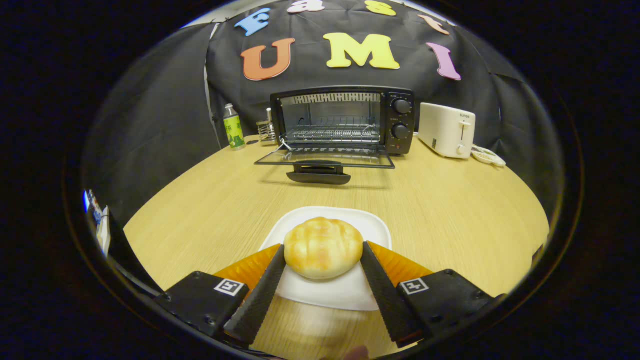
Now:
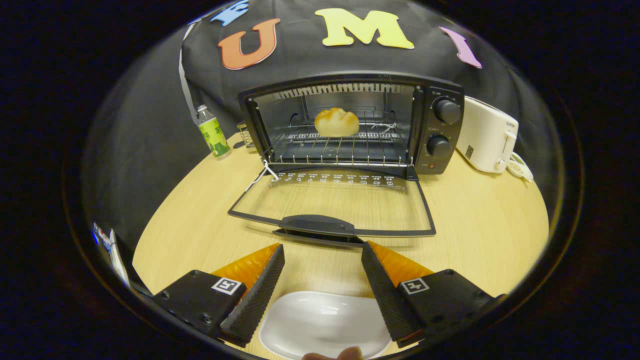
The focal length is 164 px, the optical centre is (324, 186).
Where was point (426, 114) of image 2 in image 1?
[388, 110]
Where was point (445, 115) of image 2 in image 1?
[399, 108]
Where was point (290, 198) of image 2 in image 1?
hidden
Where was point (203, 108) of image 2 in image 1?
[229, 106]
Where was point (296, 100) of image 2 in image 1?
[304, 108]
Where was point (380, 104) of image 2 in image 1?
[366, 114]
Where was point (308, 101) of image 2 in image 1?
[312, 110]
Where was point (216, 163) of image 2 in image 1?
[231, 153]
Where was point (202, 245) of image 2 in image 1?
[219, 194]
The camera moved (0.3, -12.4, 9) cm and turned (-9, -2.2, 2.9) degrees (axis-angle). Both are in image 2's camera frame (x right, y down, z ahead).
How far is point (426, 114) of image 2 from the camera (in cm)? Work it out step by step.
Match in image 1: (388, 110)
Lens distortion: too large to triangulate
Depth by eye ≈ 15.8 cm
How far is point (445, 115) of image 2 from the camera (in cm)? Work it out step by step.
Match in image 1: (399, 108)
Lens distortion: too large to triangulate
Depth by eye ≈ 14.1 cm
